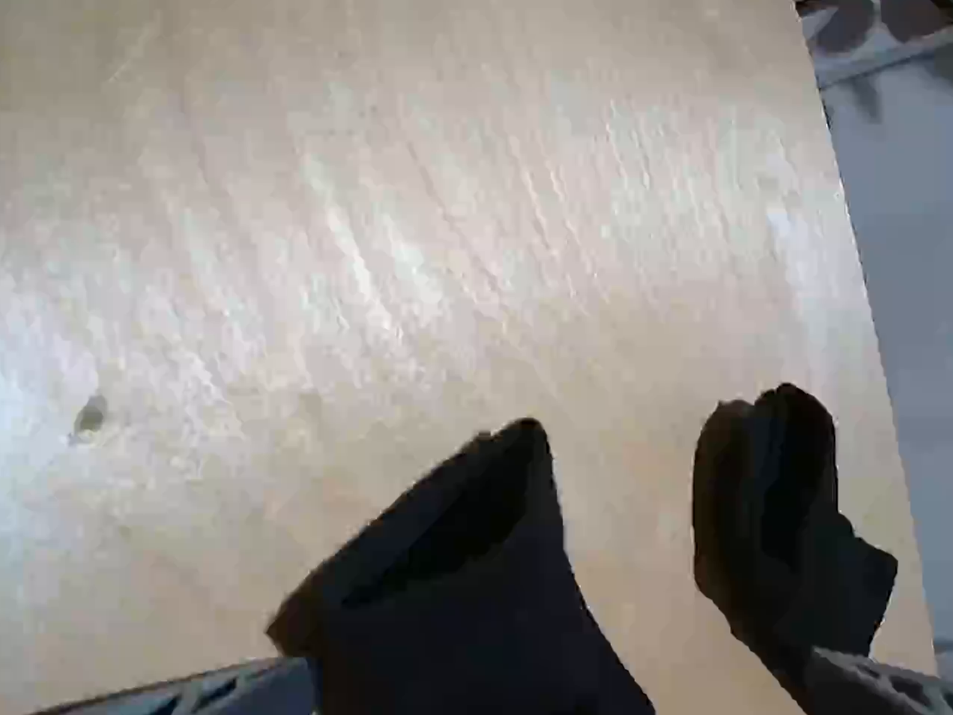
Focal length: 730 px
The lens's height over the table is 11.3 centimetres.
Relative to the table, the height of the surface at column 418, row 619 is 1.5 centimetres.
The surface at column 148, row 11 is 0.0 centimetres above the table.
